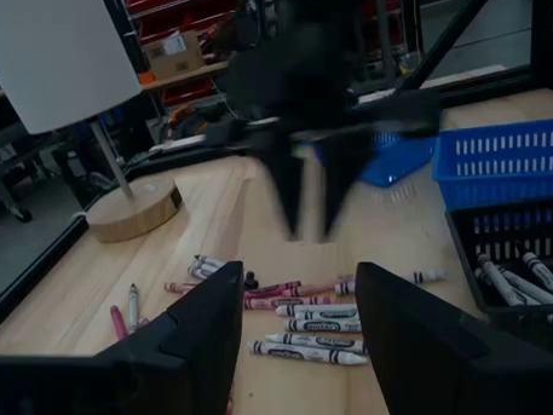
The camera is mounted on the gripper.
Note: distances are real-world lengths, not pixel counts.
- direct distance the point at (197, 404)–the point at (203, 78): 292.6 cm.
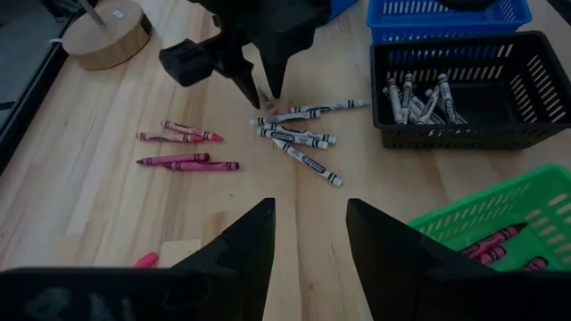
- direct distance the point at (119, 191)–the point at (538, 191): 39.0 cm.
